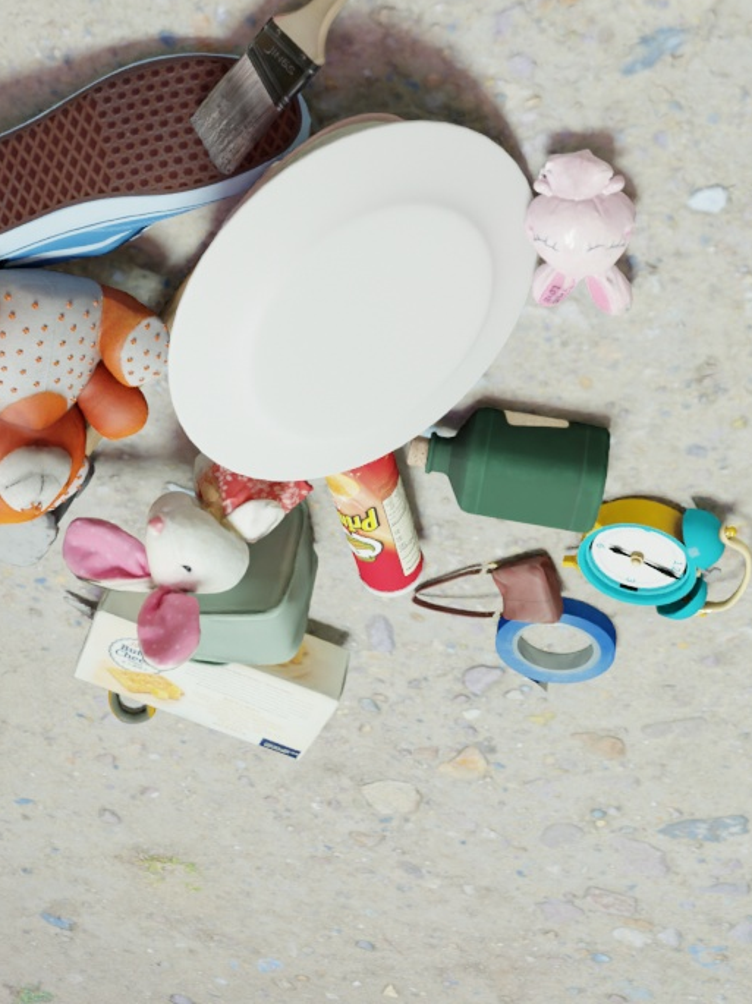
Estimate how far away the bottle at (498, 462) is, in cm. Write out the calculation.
Edge pixels: (410, 447), (605, 482)
Real span ≈ 13.3 cm
Apparent span = √((605 − 410)² + (482 − 447)²) = 198 px
Focal length ≈ 1350 px
Distance = focal length × real span ÷ apparent span = 1350 × 13.3 ÷ 198 = 90.7 cm
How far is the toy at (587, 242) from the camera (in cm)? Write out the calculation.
Edge pixels: (598, 157), (598, 308)
Real span ≈ 8.8 cm
Apparent span = 308 − 157 = 151 px
Distance = focal length × real span ÷ apparent span = 1350 × 8.8 ÷ 151 = 78.7 cm
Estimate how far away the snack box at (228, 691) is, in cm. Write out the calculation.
Edge pixels: (81, 648), (339, 703)
Real span ≈ 21.8 cm
Apparent span = √((339 − 81)² + (703 − 648)²) = 264 px
Distance = focal length × real span ÷ apparent span = 1350 × 21.8 ÷ 264 = 111.5 cm
